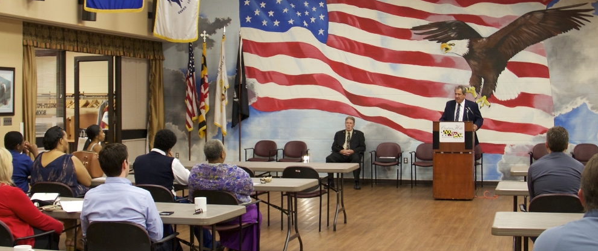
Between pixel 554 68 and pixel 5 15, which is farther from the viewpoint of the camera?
pixel 554 68

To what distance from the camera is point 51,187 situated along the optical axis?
536 cm

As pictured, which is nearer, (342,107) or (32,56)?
(32,56)

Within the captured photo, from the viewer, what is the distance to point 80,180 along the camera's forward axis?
568cm

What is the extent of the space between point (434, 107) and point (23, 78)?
21.3 feet

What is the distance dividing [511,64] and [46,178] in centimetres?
774

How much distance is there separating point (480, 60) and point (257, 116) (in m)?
4.01

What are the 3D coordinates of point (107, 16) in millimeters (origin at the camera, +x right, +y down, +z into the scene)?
(-2983, -1696, 10090)

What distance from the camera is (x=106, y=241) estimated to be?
3802 mm

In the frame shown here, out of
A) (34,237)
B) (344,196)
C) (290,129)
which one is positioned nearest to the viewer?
(34,237)

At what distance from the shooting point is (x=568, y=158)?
4812mm

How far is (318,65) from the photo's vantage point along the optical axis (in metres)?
11.7

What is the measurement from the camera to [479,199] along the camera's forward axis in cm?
966

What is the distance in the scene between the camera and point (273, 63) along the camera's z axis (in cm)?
1184

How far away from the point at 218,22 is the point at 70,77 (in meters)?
3.27

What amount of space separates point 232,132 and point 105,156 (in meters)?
8.33

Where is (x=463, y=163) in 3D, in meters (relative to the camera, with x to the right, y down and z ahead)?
(2.32, 0.54, 9.36)

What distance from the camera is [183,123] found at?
1240cm

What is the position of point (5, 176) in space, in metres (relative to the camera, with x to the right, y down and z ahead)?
(-1.84, 0.32, 4.02)

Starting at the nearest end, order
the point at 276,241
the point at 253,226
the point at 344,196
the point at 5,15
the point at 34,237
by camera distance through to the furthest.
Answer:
the point at 34,237
the point at 253,226
the point at 276,241
the point at 5,15
the point at 344,196

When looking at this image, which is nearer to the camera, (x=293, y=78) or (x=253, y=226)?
(x=253, y=226)

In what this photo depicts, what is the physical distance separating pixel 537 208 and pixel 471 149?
493cm

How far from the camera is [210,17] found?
12098 millimetres
